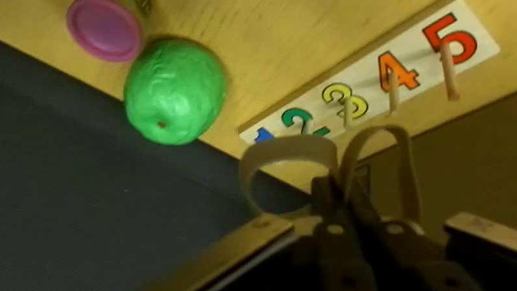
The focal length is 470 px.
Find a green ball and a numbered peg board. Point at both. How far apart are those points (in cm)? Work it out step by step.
Green ball: pixel (174, 84), depth ≈ 33.2 cm
Numbered peg board: pixel (401, 53), depth ≈ 32.8 cm
Offset across the image ≈ 16.0 cm
Depth offset = 33.2 - 32.8 = 0.4 cm
Distance = sqrt(offset across the image^2 + depth offset^2) = sqrt(16.0^2 + 0.4^2) = 16.0 cm
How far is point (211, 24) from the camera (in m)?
0.36
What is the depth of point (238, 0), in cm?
33.6
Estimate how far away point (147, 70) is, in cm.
33.6
